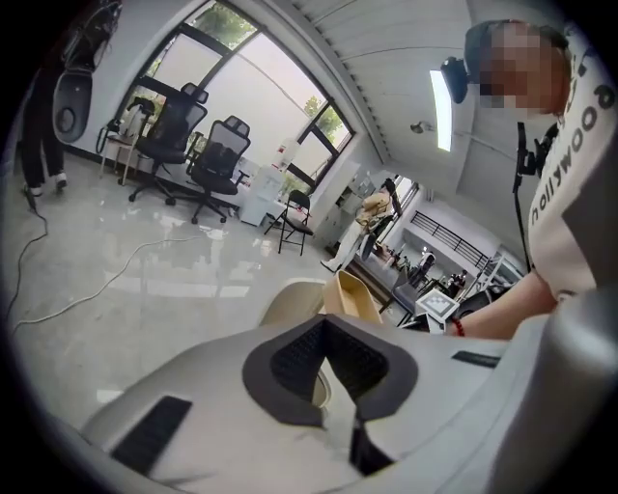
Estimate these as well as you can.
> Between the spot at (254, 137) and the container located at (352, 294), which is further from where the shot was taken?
spot at (254, 137)
